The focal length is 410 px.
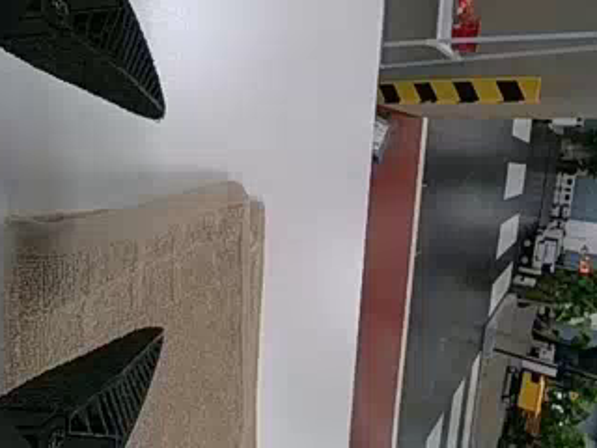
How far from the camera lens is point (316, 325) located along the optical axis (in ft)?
1.386

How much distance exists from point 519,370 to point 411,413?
20.384ft

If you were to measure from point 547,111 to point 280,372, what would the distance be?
2151mm

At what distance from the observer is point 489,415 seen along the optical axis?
281.99 inches

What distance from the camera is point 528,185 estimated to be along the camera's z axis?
26.069 ft

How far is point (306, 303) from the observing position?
405mm

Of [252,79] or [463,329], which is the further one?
[463,329]

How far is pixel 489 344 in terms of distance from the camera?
602.4cm

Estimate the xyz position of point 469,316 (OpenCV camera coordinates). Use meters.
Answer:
(2.166, 1.172, 4.985)

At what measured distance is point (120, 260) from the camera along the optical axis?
0.238 meters

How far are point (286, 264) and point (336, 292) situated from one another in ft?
0.328

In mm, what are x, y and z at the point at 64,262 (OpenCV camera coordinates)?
(-120, 20, 215)

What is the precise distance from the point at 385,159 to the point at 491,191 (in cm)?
328.4

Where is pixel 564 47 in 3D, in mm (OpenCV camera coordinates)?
(1035, -688, 1492)

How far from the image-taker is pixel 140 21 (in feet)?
0.768

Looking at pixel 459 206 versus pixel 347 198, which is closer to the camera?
pixel 347 198

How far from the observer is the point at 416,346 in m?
3.494

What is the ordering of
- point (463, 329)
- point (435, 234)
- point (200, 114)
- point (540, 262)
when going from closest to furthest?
point (200, 114)
point (435, 234)
point (463, 329)
point (540, 262)

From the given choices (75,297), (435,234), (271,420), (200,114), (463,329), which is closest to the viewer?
(75,297)

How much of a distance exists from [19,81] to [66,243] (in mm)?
80

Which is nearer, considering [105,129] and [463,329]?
[105,129]

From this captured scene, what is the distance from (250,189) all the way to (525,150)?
7.849m

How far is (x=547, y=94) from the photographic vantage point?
1.599m
